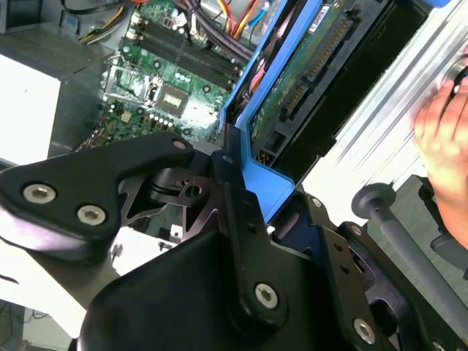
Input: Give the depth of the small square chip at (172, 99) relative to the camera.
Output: 0.42 m.
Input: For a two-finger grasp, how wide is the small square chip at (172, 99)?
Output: 0.04 m.
